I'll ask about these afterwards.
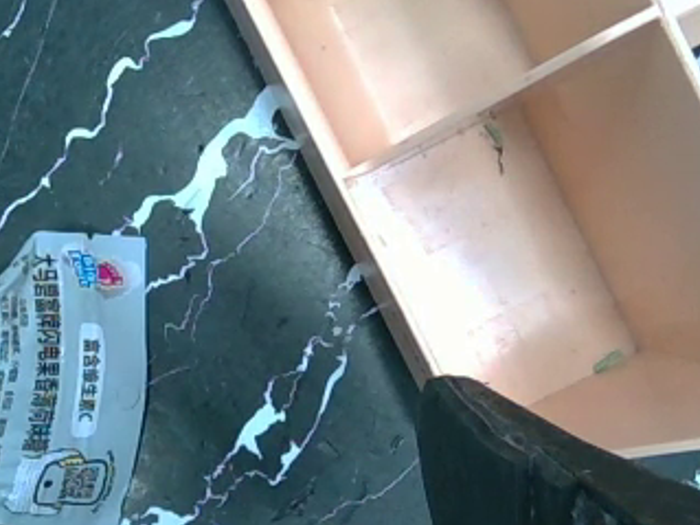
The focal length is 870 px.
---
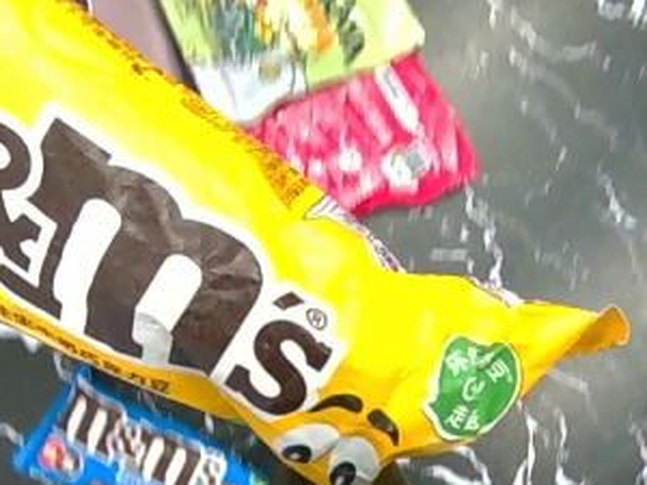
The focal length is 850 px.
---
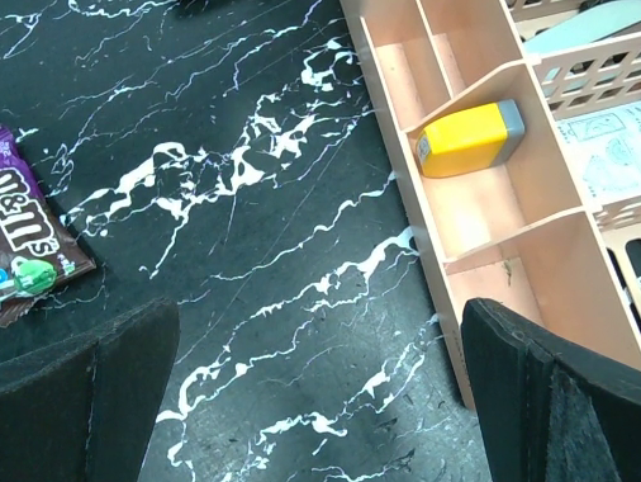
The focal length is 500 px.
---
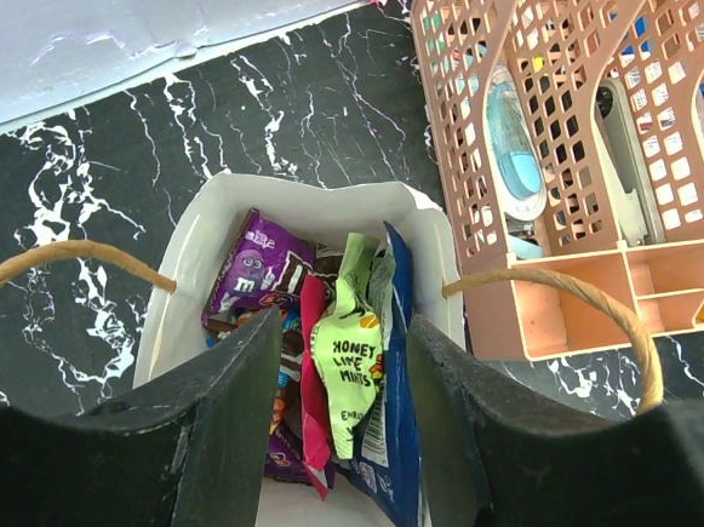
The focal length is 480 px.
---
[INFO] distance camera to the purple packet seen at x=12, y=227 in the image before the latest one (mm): 292
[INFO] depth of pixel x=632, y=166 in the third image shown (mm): 301
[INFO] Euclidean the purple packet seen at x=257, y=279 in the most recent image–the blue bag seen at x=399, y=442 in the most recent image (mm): 100
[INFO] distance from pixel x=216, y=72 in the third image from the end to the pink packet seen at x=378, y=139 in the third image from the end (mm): 80
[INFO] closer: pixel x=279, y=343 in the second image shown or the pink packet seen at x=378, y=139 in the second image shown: pixel x=279, y=343 in the second image shown
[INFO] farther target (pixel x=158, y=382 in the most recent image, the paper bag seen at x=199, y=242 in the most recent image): paper bag seen at x=199, y=242 in the most recent image
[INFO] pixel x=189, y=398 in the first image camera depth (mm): 247
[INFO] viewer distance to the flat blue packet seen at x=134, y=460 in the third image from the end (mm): 381
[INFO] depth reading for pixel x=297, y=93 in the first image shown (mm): 209
